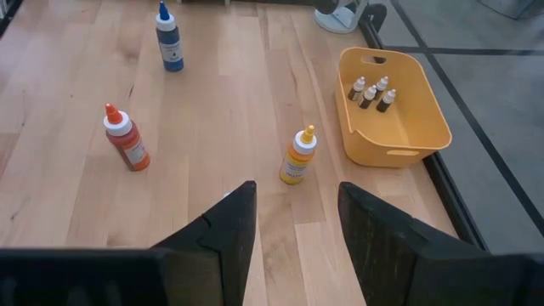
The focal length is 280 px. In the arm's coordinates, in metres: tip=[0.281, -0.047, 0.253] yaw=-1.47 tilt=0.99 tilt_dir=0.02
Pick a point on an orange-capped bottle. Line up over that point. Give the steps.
Orange-capped bottle: pixel (131, 146)
Going straight down, the gripper lands at: (251, 296)
Gap right in the image ≈ -0.162 m
Gap up in the image ≈ 0.151 m
Image right, in the arm's axes = (cos(yaw), sin(yaw)) = (cos(-1.47), sin(-1.47)) = (0.101, -0.995)
Image up, in the arm's axes = (-sin(yaw), cos(yaw)) = (0.995, 0.101)
Move = gap right * image right + gap up * image up = -0.162 * (0.101, -0.995) + 0.151 * (0.995, 0.101) = (0.134, 0.176) m
Goal = tip + move = (0.281, -0.047) + (0.134, 0.176) = (0.415, 0.129) m
Length of the move = sqrt(0.134^2 + 0.176^2) = 0.221 m
Lined up before the move (within 0.02 m)? 0.221 >= 0.02, so no
